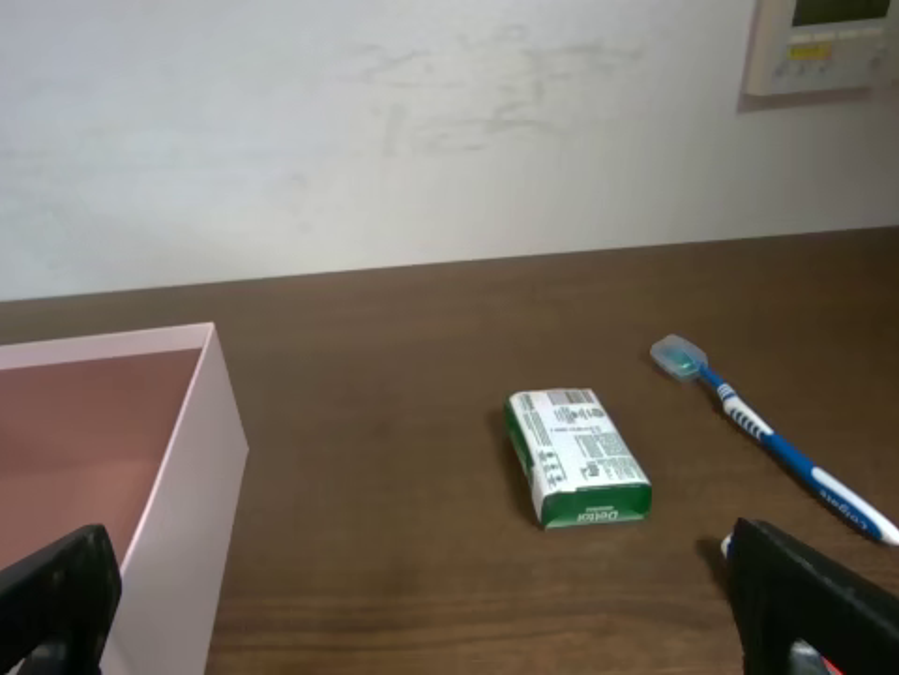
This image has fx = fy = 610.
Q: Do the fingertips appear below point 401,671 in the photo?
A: No.
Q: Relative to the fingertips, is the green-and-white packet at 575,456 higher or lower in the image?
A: Higher.
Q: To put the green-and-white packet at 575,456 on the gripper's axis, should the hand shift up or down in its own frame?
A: Down.
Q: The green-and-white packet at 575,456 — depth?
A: 0.319m.
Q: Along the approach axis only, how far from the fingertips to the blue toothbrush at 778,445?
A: 0.213m.
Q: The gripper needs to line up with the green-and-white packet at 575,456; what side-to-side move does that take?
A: 0.088m right.
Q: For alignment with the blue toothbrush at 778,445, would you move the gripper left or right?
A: Right.
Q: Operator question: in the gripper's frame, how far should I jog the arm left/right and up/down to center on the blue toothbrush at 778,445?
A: 0.208m right / 0.126m down.
